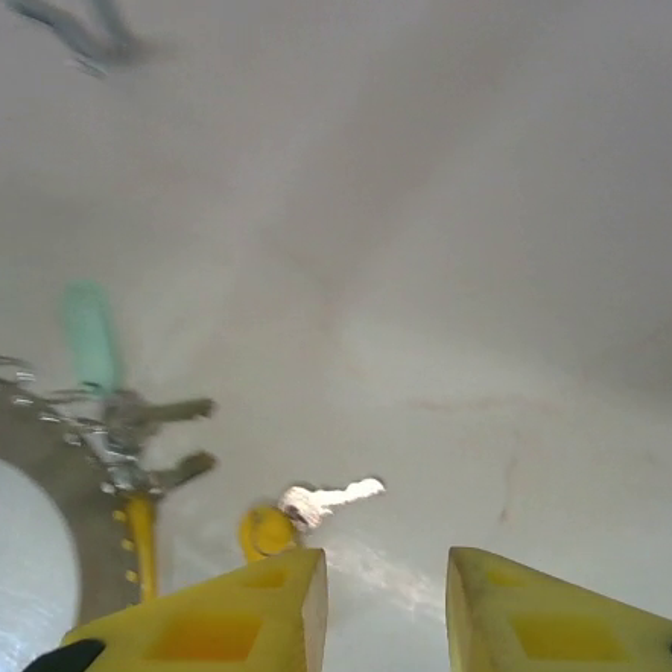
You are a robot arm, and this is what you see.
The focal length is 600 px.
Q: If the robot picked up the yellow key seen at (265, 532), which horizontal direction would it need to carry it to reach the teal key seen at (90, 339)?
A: left
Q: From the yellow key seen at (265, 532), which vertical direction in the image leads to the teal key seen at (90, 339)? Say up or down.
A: up
